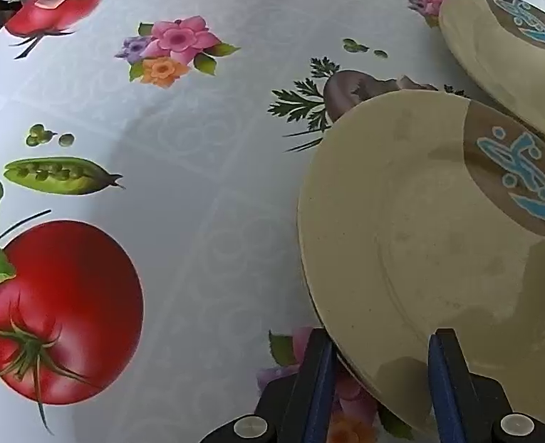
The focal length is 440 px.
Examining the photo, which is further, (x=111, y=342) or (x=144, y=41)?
(x=144, y=41)

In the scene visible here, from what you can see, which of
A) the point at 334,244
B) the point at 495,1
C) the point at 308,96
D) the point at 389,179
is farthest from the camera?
the point at 495,1

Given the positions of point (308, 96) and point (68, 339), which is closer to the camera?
point (68, 339)

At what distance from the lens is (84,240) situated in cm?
15.6

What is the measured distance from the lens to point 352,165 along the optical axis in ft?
0.489

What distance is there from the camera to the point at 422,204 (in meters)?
0.158

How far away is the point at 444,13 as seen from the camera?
0.228 meters

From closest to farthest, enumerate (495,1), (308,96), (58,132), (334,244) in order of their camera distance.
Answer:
(334,244), (58,132), (308,96), (495,1)

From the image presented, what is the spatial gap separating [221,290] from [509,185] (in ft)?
0.420

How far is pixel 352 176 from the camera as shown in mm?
147

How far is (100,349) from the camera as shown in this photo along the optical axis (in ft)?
0.453

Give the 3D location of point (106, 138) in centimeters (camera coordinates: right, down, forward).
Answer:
(-7.3, -3.5, 17.8)

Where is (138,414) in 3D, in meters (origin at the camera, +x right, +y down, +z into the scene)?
(-0.047, 0.061, 0.129)

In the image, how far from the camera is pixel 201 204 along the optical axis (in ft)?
0.553

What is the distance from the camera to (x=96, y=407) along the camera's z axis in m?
0.128

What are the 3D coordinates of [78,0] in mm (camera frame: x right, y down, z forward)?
(-124, -129, 222)

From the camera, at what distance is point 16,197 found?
0.527 ft

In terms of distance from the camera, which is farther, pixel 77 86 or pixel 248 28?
pixel 248 28

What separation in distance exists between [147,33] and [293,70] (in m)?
0.082

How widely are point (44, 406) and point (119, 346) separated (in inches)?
1.42

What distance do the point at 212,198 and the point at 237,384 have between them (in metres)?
0.071

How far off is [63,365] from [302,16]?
21.1 cm

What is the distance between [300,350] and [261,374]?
1.6 cm
